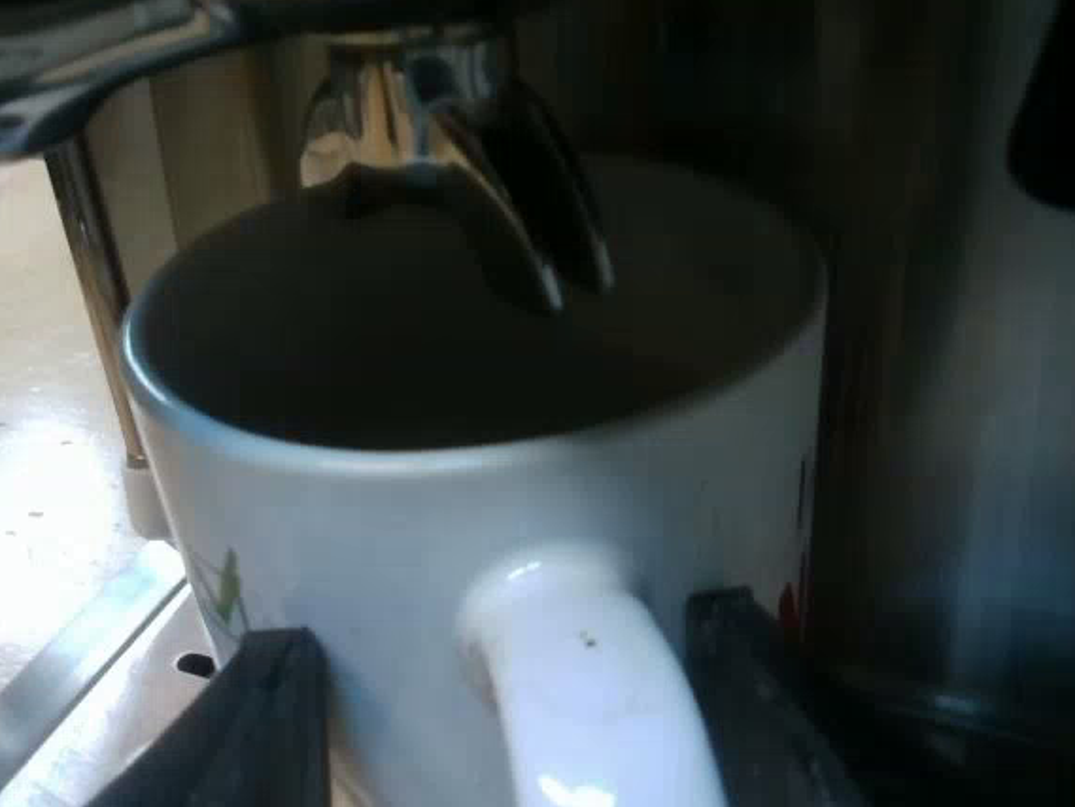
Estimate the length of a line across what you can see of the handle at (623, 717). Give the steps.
Actual size ≈ 1.6 cm
Edges: (507, 748), (692, 699)
Size in the image = √((692 - 507)² + (748 - 699)²) = 191 px
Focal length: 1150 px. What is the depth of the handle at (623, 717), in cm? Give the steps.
Depth = focal length × actual size / size in the image = 1150 × 1.6 / 191 = 9.6 cm
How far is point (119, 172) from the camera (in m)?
0.188
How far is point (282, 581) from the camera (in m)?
0.120
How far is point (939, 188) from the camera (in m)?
0.141
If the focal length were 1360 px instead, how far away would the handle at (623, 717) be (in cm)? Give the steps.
Depth = focal length × actual size / size in the image = 1360 × 1.6 / 191 = 11.4 cm
